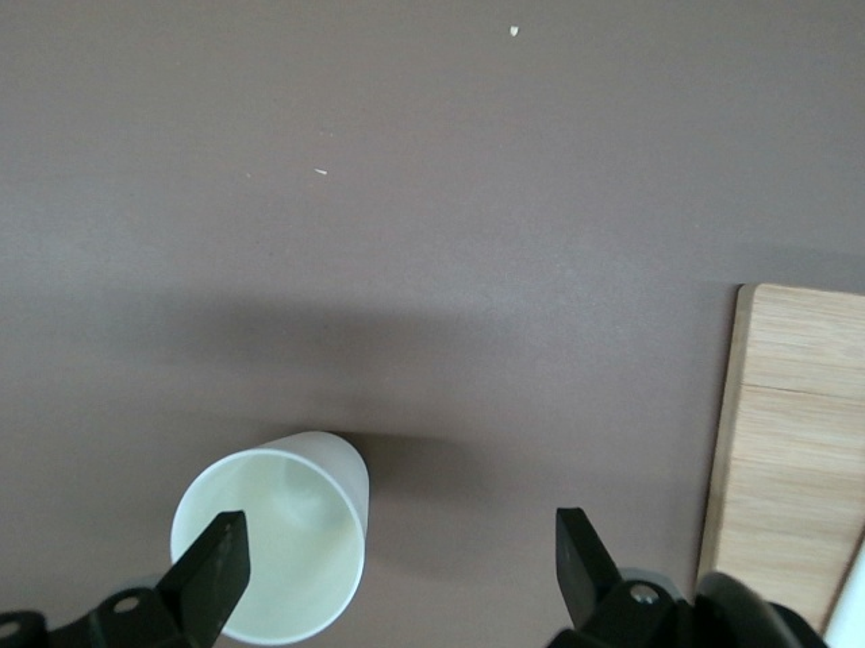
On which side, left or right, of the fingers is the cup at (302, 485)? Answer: Left
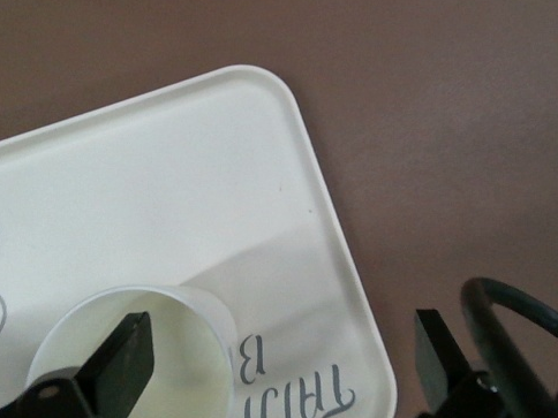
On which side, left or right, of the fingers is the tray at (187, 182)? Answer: Left
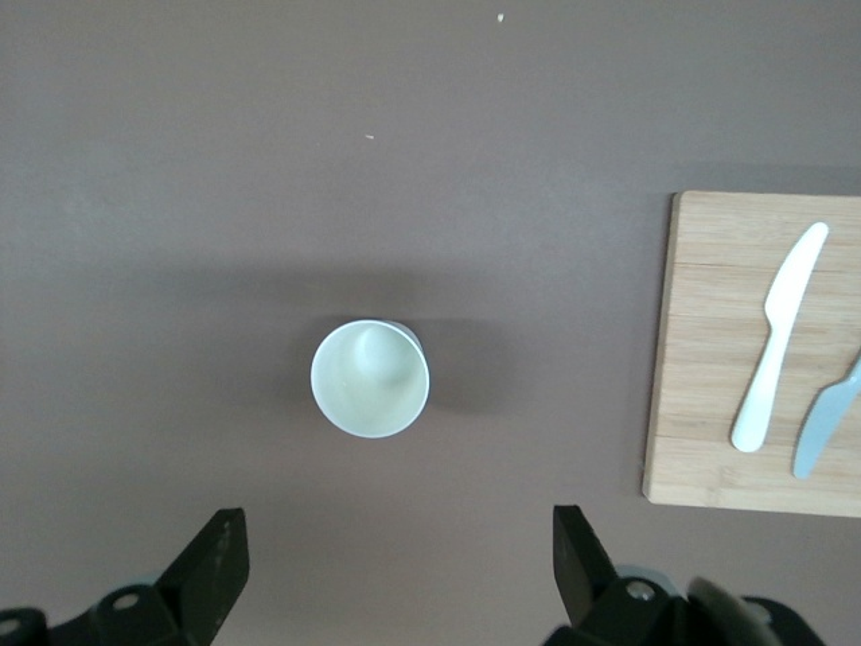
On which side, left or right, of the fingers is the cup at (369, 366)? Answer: Left
